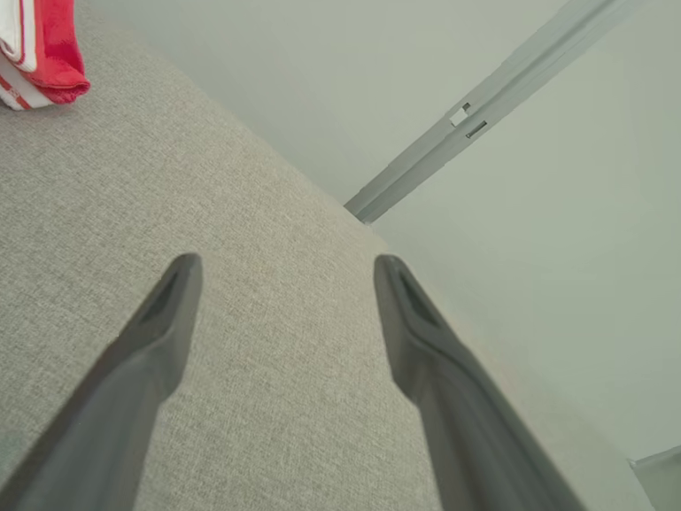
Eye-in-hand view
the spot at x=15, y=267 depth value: 15 cm.
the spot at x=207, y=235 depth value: 24 cm.
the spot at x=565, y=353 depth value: 92 cm.
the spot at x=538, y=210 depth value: 74 cm.
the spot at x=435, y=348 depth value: 9 cm.
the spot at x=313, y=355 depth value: 25 cm.
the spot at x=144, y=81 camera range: 29 cm.
